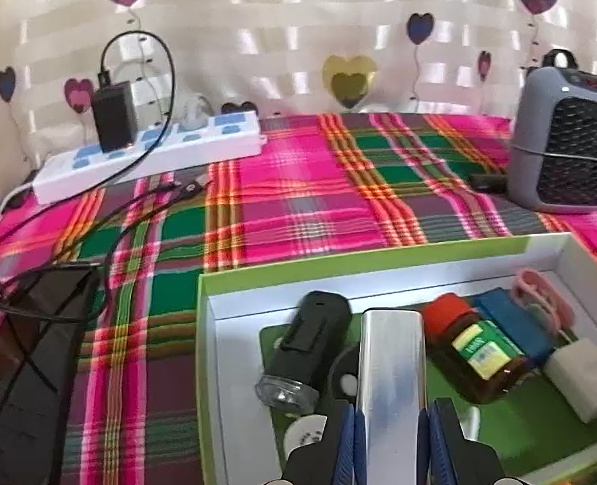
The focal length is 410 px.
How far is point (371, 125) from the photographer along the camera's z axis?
0.477m

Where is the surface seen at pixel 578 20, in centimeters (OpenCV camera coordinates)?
(35.9, -33.4, 41.0)

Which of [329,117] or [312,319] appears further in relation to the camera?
[329,117]

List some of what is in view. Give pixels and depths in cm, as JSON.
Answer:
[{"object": "white box", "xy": [587, 267], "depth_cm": 21.6}, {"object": "silver metal block", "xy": [392, 386], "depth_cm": 11.4}]

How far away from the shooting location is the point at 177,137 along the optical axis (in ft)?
1.326

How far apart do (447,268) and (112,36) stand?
438mm

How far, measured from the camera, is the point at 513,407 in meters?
0.170

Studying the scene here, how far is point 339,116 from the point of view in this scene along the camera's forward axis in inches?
19.70

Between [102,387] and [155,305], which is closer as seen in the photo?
[102,387]

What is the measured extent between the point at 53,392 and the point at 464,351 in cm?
21.9

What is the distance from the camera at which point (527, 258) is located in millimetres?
239

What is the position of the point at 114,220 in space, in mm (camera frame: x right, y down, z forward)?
(-165, -25, 337)

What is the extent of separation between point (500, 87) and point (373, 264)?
1.457 feet

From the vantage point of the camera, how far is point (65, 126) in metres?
0.452

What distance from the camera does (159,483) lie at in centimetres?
15.5

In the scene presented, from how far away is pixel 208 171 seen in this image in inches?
15.16

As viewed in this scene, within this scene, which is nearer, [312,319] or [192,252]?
[312,319]

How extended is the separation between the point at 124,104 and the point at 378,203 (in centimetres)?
27.2
